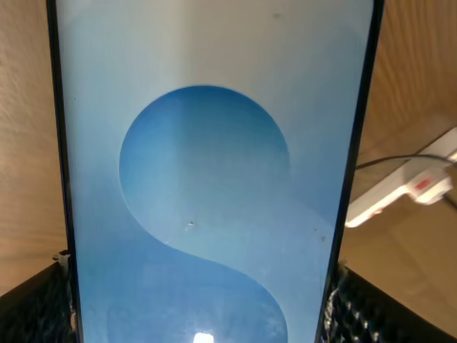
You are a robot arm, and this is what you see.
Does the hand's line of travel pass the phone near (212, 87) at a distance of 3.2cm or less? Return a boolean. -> False
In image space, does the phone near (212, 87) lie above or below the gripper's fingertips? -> Above
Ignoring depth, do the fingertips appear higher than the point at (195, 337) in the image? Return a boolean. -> True
